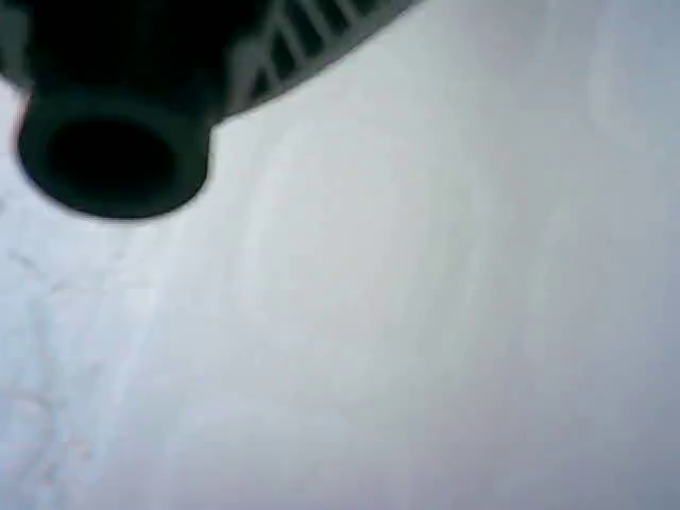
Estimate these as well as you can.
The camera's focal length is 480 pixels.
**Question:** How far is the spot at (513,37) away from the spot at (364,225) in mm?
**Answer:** 113 mm

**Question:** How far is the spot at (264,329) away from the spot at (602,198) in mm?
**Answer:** 187 mm

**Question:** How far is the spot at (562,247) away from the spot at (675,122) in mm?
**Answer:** 79 mm

